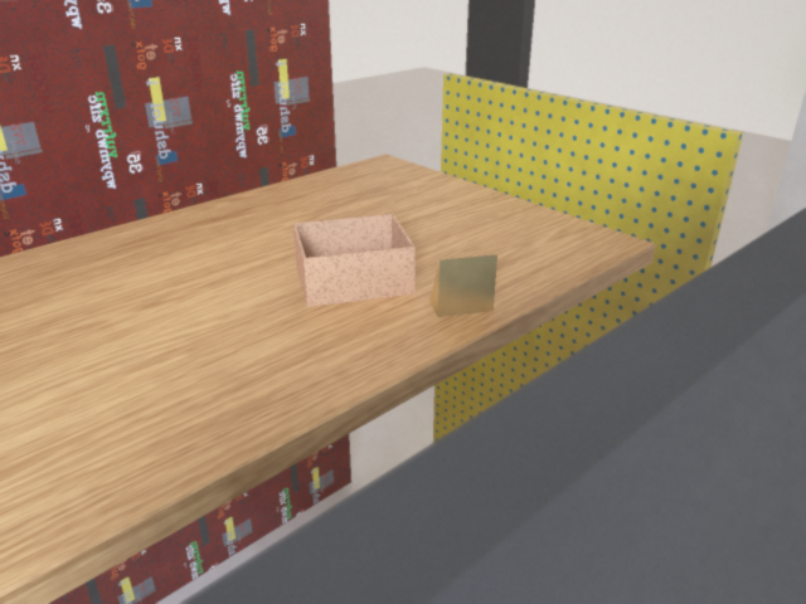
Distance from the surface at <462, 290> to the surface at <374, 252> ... 10.3 cm
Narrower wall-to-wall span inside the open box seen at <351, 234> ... 9.5 cm
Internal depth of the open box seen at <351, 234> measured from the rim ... 5.5 cm
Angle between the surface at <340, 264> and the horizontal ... 90°
